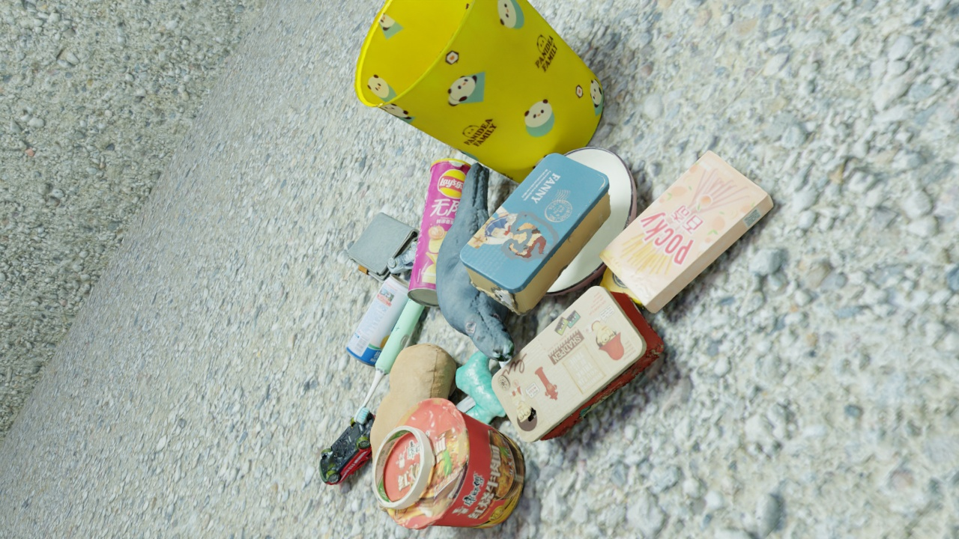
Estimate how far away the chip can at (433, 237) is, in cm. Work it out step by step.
Edge pixels: (452, 158), (418, 302)
Physical size across the view ≈ 21.4 cm
Size in the image = √((452 - 418)² + (302 - 158)²) = 148 px
Focal length ≈ 690 px
Depth = focal length × physical size / size in the image = 690 × 21.4 / 148 = 99.8 cm
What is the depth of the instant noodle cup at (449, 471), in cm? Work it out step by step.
Edge pixels: (373, 466), (525, 466)
Physical size across the view ≈ 16.7 cm
Size in the image = 525 - 373 = 152 px
Depth = focal length × physical size / size in the image = 690 × 16.7 / 152 = 75.8 cm
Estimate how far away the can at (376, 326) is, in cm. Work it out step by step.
Edge pixels: (399, 278), (357, 360)
Physical size across the view ≈ 13.8 cm
Size in the image = √((399 - 357)² + (360 - 278)²) = 92 px
Depth = focal length × physical size / size in the image = 690 × 13.8 / 92 = 103.5 cm
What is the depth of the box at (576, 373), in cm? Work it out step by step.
Edge pixels: (510, 422), (640, 312)
Physical size across the view ≈ 17.6 cm
Size in the image = √((640 - 510)² + (422 - 312)²) = 170 px
Depth = focal length × physical size / size in the image = 690 × 17.6 / 170 = 71.4 cm
